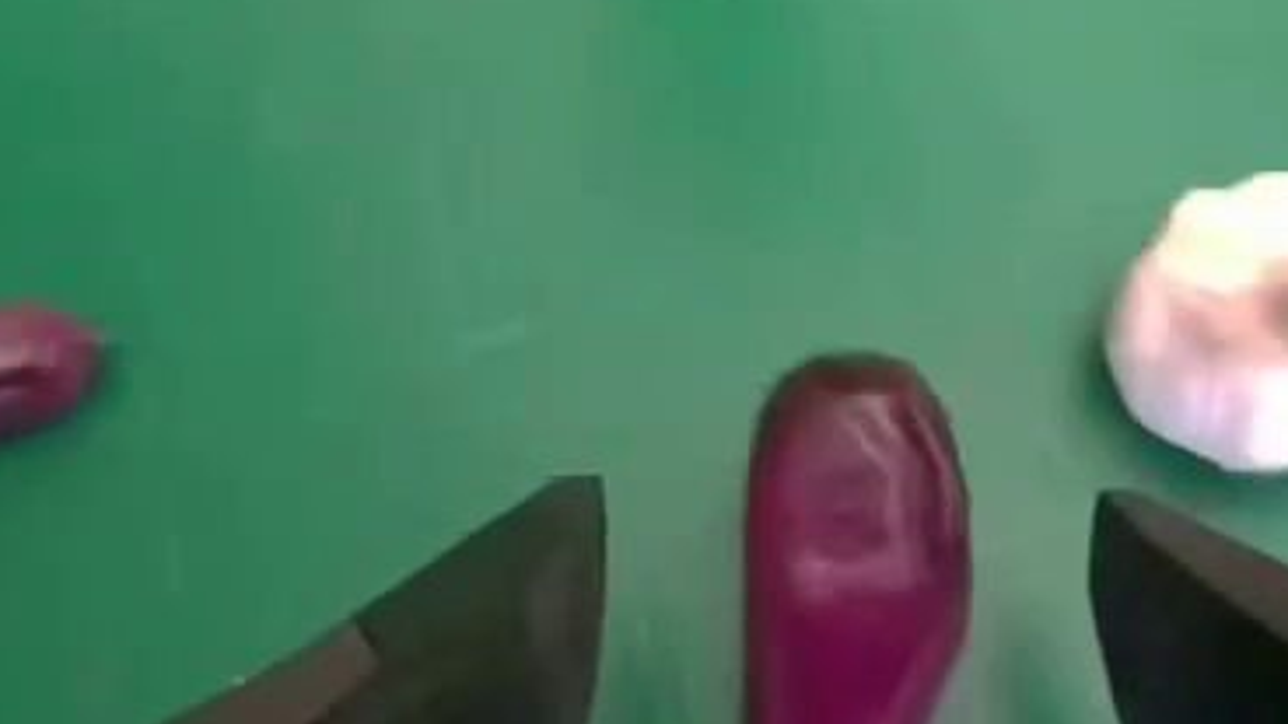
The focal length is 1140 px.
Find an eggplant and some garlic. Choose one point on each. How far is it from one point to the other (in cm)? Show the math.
Eggplant: pixel (848, 613), depth ≈ 11.4 cm
Garlic: pixel (1279, 323), depth ≈ 11.8 cm
Gap across the image ≈ 5.4 cm
Depth gap = 11.8 − 11.4 = 0.4 cm
Straight-line distance = √(gap across the image² + depth gap²) = √(5.4² + 0.4²) = 5.4 cm
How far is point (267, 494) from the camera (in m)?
0.142
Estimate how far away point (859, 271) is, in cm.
15.1
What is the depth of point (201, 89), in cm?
17.1
